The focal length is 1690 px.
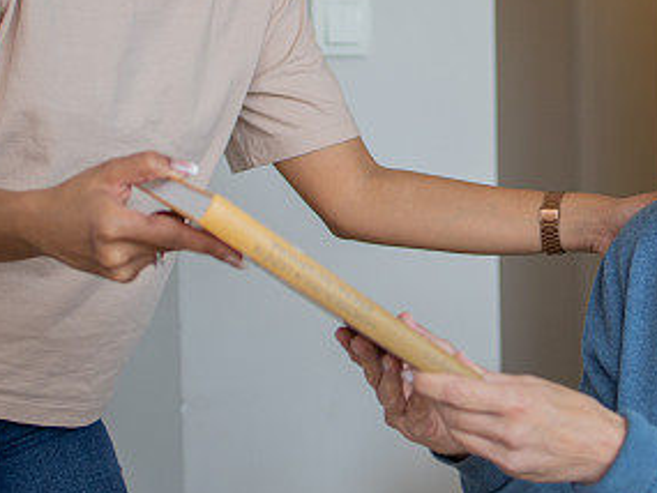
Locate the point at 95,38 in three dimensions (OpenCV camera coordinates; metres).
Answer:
(-0.22, -0.20, 1.65)

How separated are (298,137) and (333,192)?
0.08 meters

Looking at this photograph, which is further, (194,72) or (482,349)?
(482,349)

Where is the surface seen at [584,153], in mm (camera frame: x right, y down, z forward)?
(916, -332, 6024)

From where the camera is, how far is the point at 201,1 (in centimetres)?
175

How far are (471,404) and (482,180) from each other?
1.57 meters

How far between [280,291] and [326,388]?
176 millimetres

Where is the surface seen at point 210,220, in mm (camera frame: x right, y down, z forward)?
(-76, -18, 1125)

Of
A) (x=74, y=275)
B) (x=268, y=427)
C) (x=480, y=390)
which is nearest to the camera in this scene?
(x=480, y=390)

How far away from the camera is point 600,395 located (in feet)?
5.72

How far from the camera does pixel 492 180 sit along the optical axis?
8.97 feet

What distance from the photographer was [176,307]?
8.26 ft

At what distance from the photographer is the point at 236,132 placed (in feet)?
6.39

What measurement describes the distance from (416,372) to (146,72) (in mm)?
581

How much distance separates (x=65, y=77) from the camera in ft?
5.36

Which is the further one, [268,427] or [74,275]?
[268,427]

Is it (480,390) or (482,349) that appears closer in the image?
(480,390)

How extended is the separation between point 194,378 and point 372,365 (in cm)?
117

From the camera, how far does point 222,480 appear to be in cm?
257

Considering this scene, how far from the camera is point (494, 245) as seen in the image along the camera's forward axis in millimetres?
1909

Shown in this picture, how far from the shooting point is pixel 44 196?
128 centimetres

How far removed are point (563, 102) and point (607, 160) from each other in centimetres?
26

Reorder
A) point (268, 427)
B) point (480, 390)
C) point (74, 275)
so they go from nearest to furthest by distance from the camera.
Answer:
1. point (480, 390)
2. point (74, 275)
3. point (268, 427)
